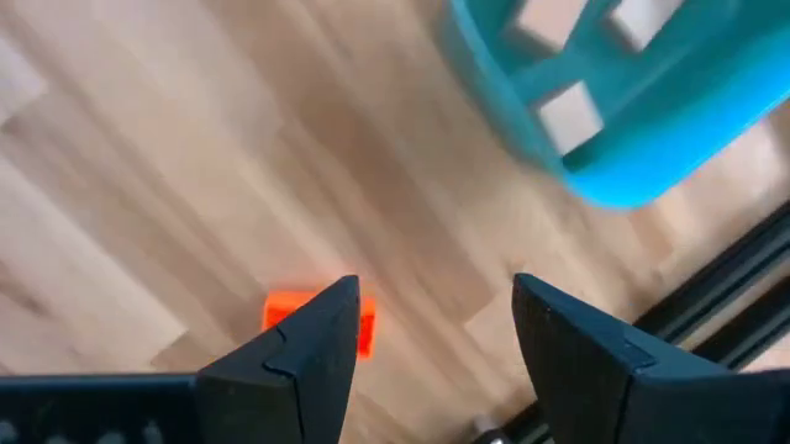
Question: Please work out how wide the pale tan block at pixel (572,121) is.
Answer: 2.9cm

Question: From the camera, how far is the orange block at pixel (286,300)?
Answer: 24.1cm

